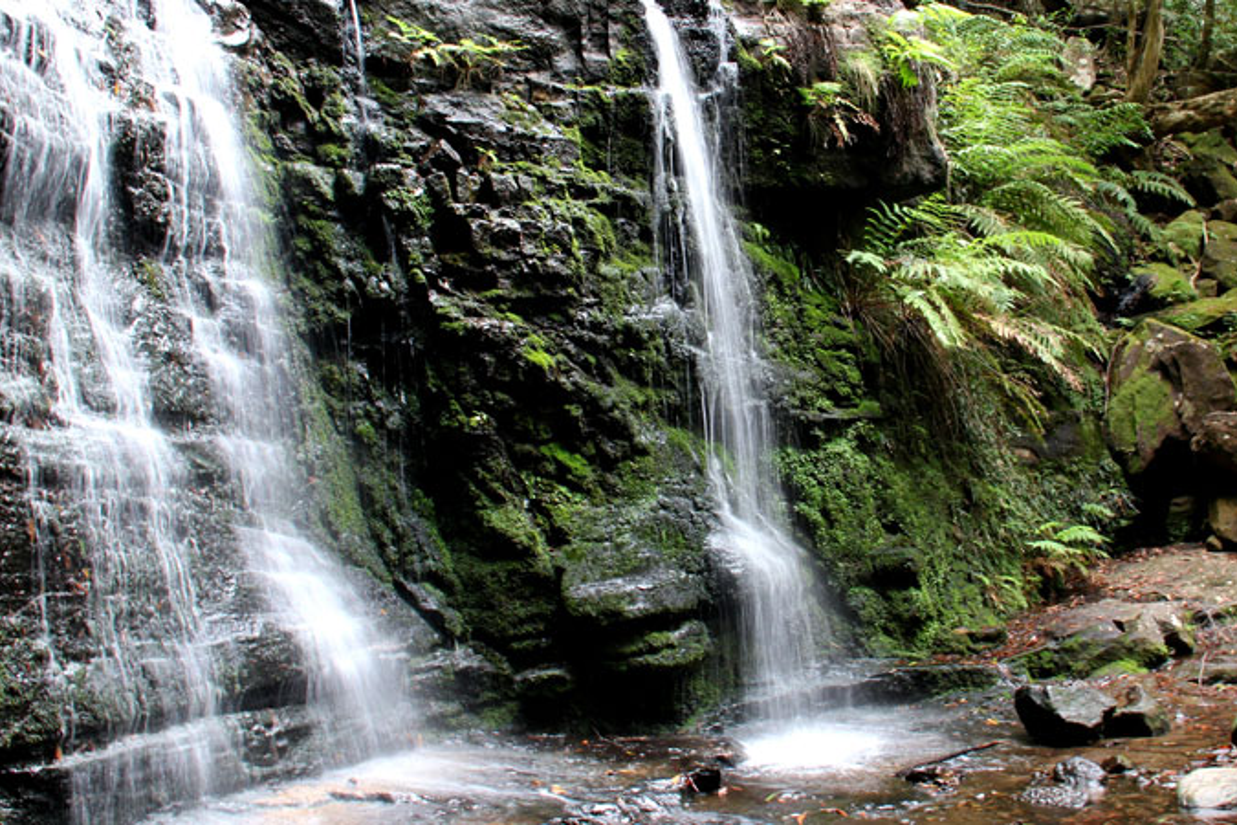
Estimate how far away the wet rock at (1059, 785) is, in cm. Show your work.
Edges: (1029, 785), (1105, 792)
Real size ≈ 31.7 cm
Apparent size = √((1105 − 1029)² + (792 − 785)²) = 76 px
Focal length ≈ 920 px
Depth = focal length × real size ÷ apparent size = 920 × 31.7 ÷ 76 = 383.7 cm
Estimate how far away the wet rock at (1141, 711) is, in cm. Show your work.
Edges: (1103, 723), (1171, 723)
Real size ≈ 34.3 cm
Apparent size = 1171 − 1103 = 68 px
Depth = focal length × real size ÷ apparent size = 920 × 34.3 ÷ 68 = 464.1 cm
